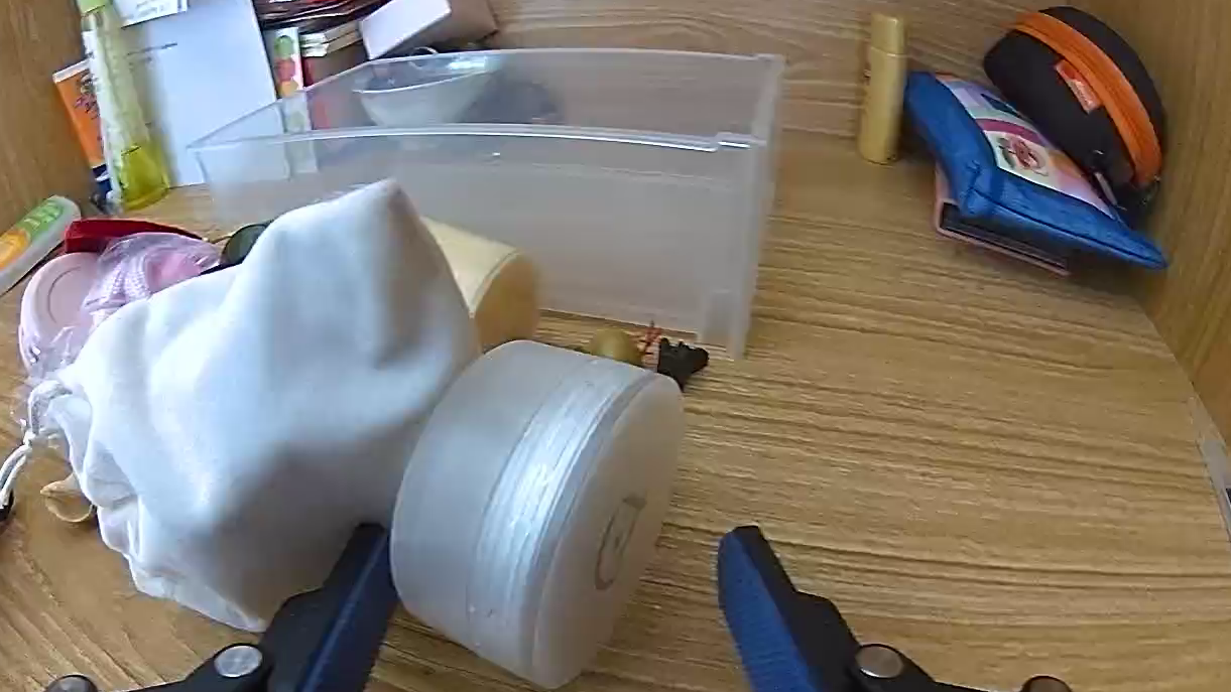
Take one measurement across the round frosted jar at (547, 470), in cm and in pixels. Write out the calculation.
True span ≈ 5.5 cm
Opposite edges: (458, 643), (606, 358)
Span in the image = √((606 - 458)² + (643 - 358)²) = 321 px
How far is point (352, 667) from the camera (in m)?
0.08
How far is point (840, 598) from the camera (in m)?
0.13
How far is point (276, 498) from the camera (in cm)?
9.4
